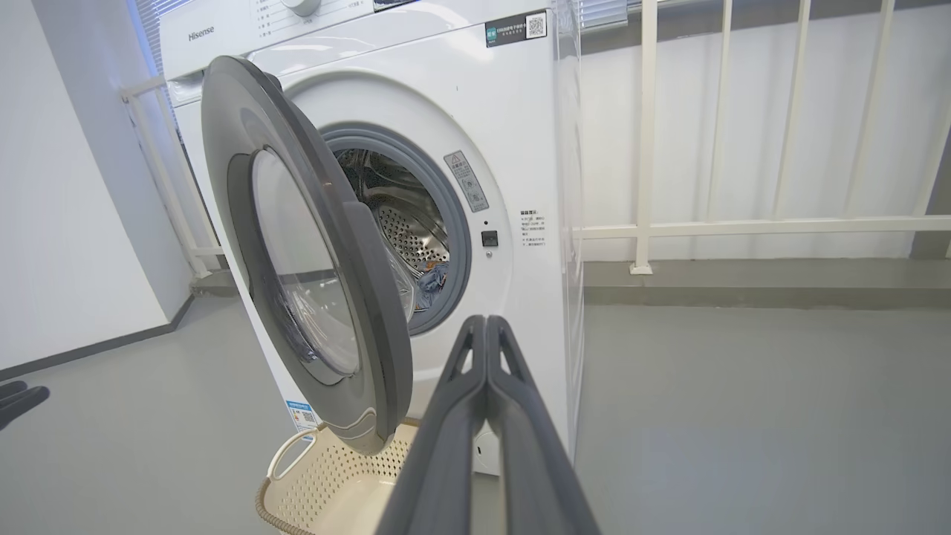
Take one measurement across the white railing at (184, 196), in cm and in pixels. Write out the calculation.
Actual span ≈ 82.4 cm
Edge pixels: (141, 84), (212, 267)
Span in pixels = √((212 - 141)² + (267 - 84)²) = 196 px
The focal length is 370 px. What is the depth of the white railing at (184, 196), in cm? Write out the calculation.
Distance from the camera = focal length × actual span / span in pixels = 370 × 82.4 / 196 = 155.6 cm
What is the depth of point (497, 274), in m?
0.502
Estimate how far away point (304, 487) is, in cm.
59.8
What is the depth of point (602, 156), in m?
1.140
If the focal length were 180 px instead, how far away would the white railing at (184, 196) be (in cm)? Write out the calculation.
Distance from the camera = focal length × actual span / span in pixels = 180 × 82.4 / 196 = 75.7 cm
